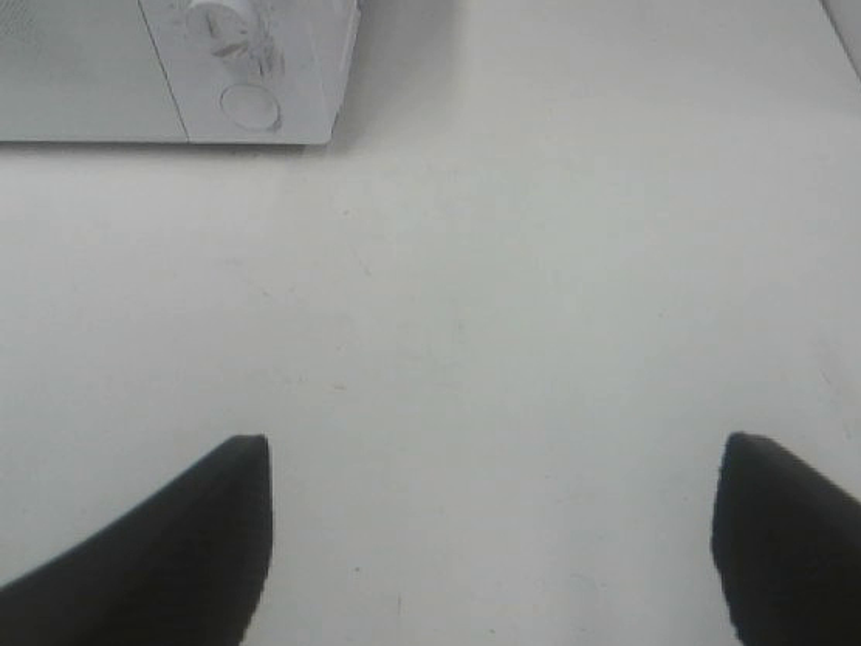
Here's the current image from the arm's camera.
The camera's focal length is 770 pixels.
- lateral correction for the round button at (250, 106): left
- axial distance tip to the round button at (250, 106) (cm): 39.8
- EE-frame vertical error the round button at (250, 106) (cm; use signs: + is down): -0.6
